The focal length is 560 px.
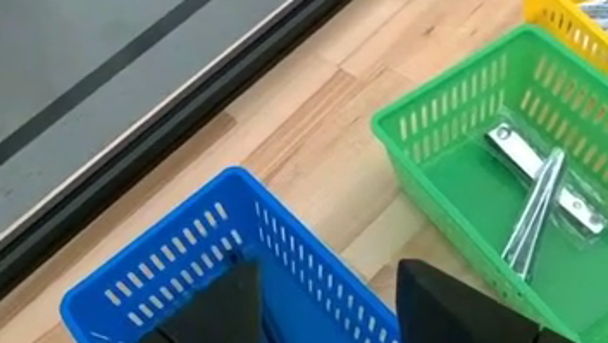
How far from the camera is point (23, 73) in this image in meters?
1.639

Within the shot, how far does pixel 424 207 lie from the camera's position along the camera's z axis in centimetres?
30.4

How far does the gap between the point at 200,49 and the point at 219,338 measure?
1.600m

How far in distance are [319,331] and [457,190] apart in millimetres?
113

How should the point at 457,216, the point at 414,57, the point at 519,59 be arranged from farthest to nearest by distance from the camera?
the point at 414,57 → the point at 519,59 → the point at 457,216

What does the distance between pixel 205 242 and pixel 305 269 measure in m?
0.057

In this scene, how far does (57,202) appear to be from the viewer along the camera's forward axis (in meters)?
0.336

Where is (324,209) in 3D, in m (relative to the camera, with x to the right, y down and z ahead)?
(0.012, 0.023, 0.332)

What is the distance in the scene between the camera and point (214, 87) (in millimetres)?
369

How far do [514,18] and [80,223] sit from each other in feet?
1.053

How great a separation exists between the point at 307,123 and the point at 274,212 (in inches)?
4.39

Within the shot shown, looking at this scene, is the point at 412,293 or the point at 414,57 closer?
the point at 412,293

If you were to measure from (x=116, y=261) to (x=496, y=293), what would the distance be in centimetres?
19.2

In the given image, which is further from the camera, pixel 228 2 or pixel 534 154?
pixel 228 2

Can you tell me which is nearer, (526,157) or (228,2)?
(526,157)

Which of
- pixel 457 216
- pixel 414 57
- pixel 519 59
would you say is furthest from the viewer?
pixel 414 57

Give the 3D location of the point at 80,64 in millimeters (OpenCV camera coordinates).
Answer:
(-662, -315, 1630)

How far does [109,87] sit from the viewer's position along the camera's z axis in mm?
1568

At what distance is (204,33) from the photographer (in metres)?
1.635

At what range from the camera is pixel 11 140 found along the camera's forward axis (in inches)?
59.14

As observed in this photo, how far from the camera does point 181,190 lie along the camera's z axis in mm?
351

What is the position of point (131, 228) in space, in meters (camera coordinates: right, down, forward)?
(-0.107, 0.035, 0.340)

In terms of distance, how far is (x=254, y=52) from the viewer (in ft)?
1.252
